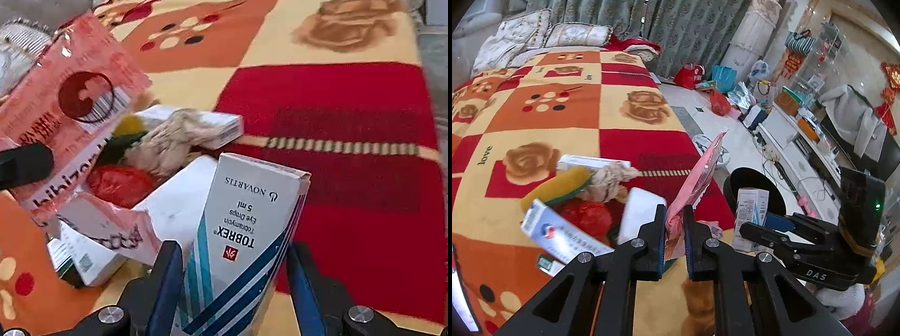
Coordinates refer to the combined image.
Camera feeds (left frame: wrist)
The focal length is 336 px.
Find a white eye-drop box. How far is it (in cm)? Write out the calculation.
Location: (244, 259)
Edges: (192, 245), (278, 271)
Size in pixels = √((278 - 192)² + (271 - 245)²) = 90 px
Actual size ≈ 3.0 cm
Distance from the camera = focal length · actual size / size in pixels = 336 · 3.0 / 90 = 11.2 cm
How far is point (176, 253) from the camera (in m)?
0.11
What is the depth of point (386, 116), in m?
0.29
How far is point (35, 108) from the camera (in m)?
0.14
